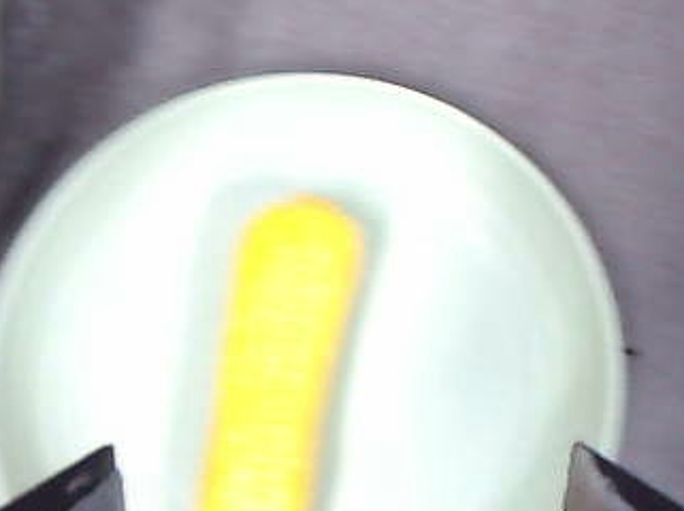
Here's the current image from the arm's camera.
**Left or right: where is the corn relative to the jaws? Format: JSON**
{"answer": "left"}

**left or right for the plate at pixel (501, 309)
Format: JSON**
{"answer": "right"}

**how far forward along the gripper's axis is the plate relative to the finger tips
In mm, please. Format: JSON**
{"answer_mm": 185}

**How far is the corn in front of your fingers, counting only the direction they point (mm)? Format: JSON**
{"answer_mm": 136}

